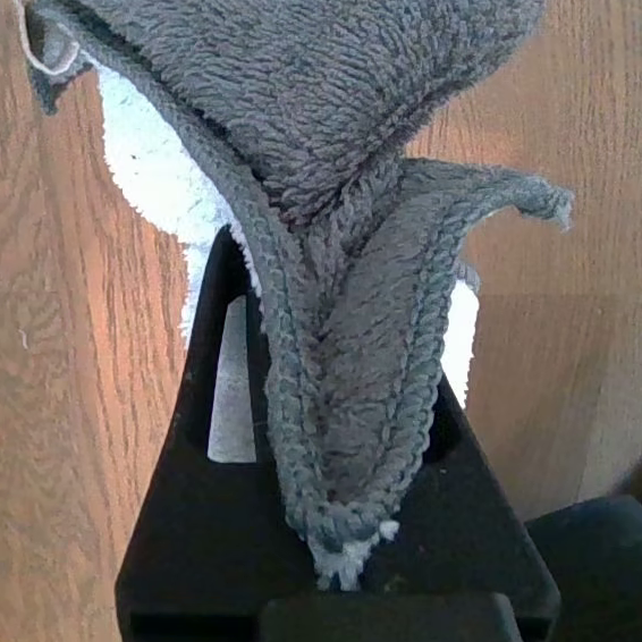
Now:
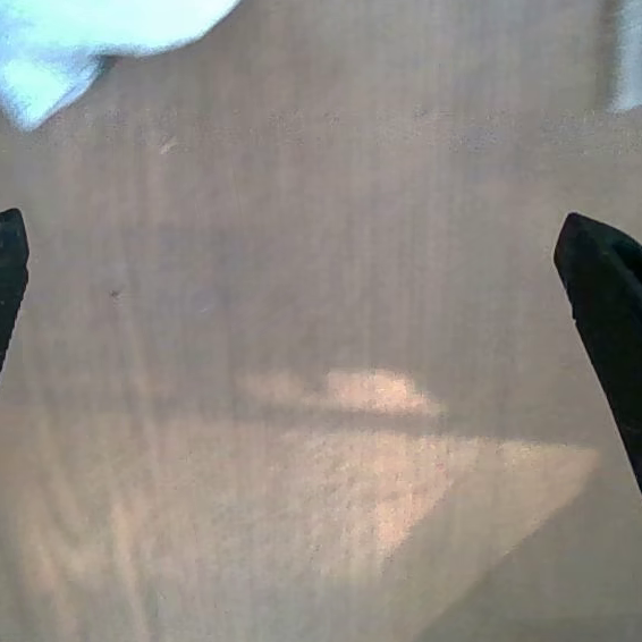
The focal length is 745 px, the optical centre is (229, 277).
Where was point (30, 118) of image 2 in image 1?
out of view
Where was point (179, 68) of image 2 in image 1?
out of view
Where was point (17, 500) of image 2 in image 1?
[79, 169]
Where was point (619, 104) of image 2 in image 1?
out of view
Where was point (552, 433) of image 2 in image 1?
[492, 130]
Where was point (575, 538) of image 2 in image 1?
[511, 230]
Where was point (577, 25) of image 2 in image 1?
out of view
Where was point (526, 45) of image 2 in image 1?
out of view
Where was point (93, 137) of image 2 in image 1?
out of view
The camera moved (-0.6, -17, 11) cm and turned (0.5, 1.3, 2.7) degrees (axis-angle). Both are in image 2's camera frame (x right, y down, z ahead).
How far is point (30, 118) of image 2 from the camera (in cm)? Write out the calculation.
Same point in image 1: out of view, so can't triangulate
Depth by eye ≈ 28.5 cm
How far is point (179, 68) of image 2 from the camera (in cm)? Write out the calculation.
Same point in image 1: out of view, so can't triangulate
Depth by eye ≈ 28.0 cm
